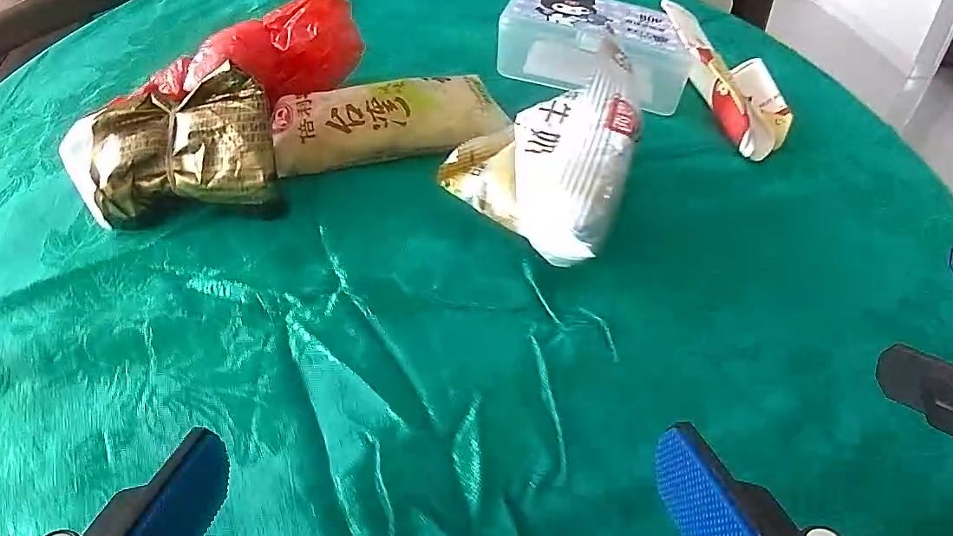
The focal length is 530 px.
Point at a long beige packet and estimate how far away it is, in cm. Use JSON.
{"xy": [384, 121], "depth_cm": 18.1}
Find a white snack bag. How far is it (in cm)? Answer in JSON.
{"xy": [575, 160], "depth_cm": 12.3}
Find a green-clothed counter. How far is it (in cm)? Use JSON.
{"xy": [358, 403], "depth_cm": 13.5}
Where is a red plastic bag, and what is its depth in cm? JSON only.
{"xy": [293, 39], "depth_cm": 17.2}
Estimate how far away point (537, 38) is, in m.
0.22
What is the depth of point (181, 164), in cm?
15.9
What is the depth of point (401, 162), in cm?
19.3
